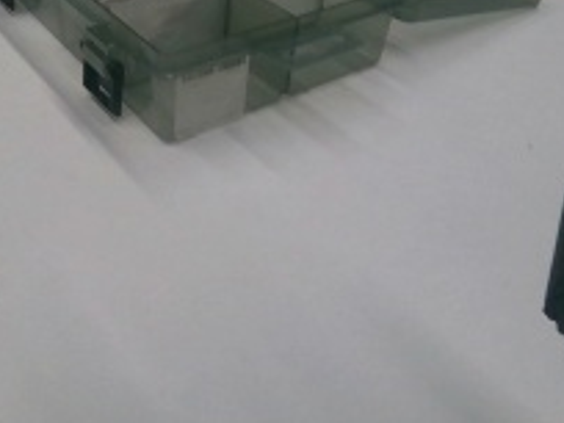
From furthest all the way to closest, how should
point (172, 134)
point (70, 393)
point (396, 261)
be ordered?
point (172, 134) > point (396, 261) > point (70, 393)

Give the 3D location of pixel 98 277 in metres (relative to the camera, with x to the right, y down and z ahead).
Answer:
(-0.058, 0.021, 0.185)

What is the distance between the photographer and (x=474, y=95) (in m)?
0.293

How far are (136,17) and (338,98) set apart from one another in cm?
9.7

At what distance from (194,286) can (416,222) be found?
84 millimetres

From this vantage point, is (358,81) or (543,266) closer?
(543,266)

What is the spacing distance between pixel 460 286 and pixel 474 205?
0.043 m

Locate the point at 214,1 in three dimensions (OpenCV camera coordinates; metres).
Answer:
(-0.031, -0.095, 0.265)

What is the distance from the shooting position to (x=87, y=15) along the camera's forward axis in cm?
23.9

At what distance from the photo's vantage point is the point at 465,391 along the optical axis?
17.4 centimetres

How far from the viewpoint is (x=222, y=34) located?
0.280 metres

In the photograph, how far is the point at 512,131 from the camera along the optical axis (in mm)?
272

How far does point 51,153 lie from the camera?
0.224 meters

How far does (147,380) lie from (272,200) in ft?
0.272

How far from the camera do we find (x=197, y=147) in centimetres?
23.7

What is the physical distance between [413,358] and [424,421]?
19 millimetres

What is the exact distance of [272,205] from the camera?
21.8cm

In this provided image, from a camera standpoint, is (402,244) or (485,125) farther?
(485,125)

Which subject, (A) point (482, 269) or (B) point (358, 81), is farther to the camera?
(B) point (358, 81)

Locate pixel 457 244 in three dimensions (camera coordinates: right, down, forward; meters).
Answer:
(0.059, 0.011, 0.216)

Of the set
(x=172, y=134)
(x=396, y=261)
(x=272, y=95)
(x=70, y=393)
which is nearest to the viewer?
(x=70, y=393)

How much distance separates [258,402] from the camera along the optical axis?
163 mm

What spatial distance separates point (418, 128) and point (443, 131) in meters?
0.010
